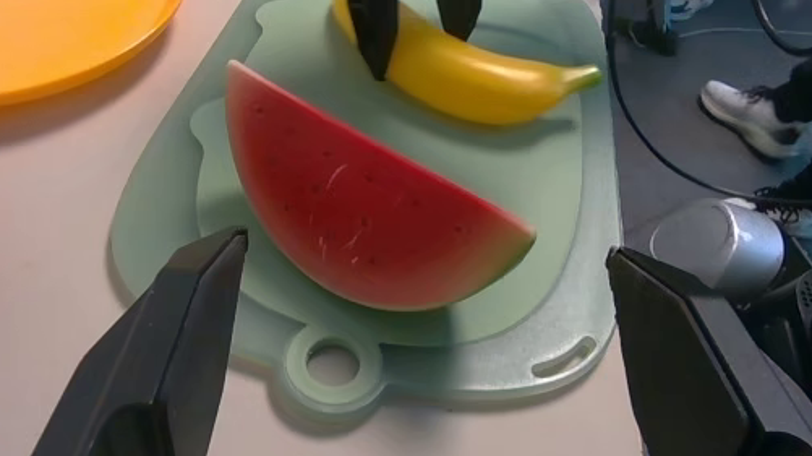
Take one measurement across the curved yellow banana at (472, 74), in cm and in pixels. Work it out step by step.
True size: about 9.0 cm
Edge pixels: (393, 49), (558, 102)
Size in pixels = sqrt((558 - 393)^2 + (102 - 49)^2) = 173 px
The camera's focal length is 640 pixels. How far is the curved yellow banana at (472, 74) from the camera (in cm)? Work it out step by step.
Depth = focal length * true size / size in pixels = 640 * 9.0 / 173 = 33.3 cm
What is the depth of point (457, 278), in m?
0.213
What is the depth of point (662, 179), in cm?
149.4
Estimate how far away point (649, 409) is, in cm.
10.8
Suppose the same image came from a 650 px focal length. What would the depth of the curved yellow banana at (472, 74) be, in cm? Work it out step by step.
Depth = focal length * true size / size in pixels = 650 * 9.0 / 173 = 33.8 cm
